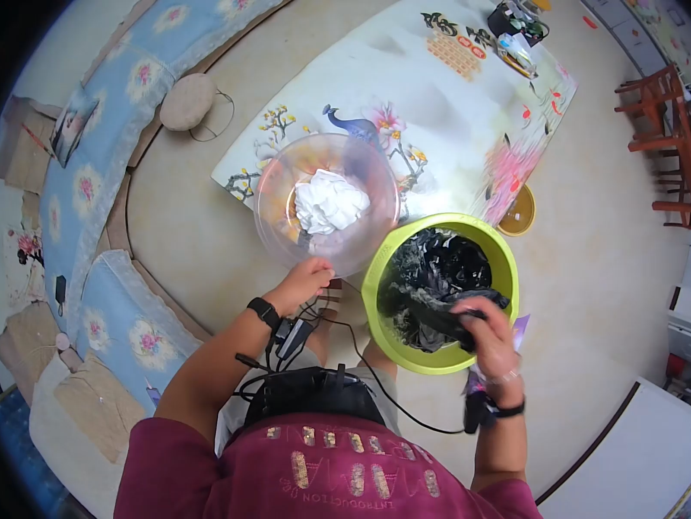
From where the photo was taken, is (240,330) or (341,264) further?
(341,264)

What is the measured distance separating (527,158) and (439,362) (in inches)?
29.18

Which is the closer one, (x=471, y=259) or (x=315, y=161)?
(x=471, y=259)

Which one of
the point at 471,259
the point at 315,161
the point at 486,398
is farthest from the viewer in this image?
the point at 315,161

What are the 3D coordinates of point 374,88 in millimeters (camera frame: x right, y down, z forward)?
(71, -517, 681)

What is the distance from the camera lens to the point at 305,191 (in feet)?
2.23

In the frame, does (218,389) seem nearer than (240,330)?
Yes

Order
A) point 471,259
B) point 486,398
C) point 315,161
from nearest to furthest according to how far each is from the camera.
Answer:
point 486,398, point 471,259, point 315,161

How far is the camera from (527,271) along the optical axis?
126.0 centimetres

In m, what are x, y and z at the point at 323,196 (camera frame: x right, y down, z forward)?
(-0.059, -0.162, 0.674)

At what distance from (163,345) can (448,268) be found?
1017 millimetres

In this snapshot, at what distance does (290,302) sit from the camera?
15.53 inches

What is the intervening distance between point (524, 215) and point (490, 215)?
1.350 feet

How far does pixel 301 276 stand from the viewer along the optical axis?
43.1 centimetres

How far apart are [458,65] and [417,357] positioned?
955 millimetres

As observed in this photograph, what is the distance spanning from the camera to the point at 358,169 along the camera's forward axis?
0.72m

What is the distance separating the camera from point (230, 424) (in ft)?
1.17

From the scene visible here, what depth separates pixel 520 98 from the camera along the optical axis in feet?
2.27

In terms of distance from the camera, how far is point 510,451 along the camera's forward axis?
0.26 meters

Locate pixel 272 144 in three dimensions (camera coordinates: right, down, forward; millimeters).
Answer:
(-218, -331, 701)

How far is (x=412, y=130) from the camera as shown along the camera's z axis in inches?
27.96

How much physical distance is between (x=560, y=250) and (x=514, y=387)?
1486mm

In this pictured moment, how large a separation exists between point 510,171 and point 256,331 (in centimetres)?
86.3
